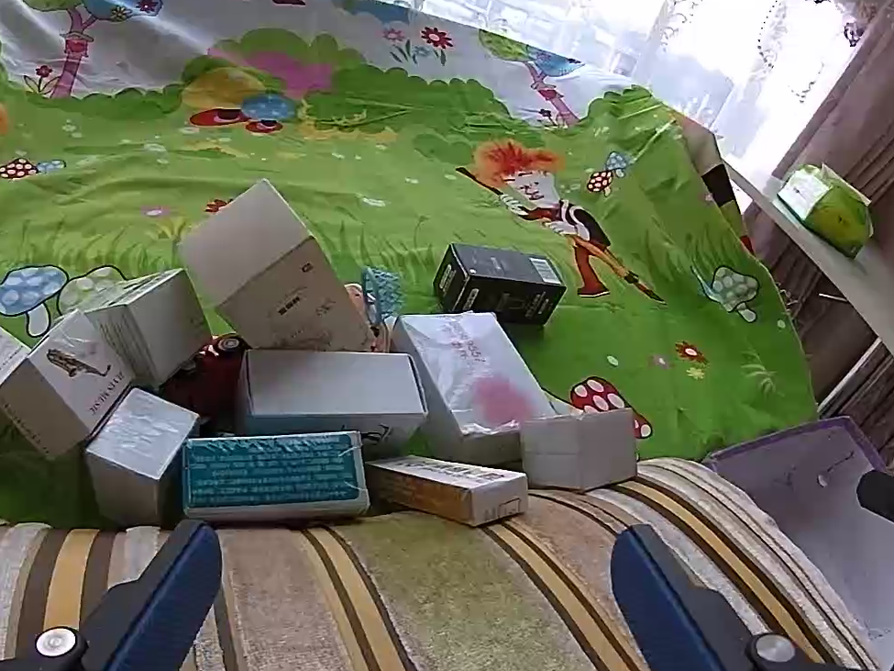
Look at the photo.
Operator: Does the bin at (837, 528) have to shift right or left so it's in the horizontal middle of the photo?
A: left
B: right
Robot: A
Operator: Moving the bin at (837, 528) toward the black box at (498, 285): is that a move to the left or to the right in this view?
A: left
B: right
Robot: A
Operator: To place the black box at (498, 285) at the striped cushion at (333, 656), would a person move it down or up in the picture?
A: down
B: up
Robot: A
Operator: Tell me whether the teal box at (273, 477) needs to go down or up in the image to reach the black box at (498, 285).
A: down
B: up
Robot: B
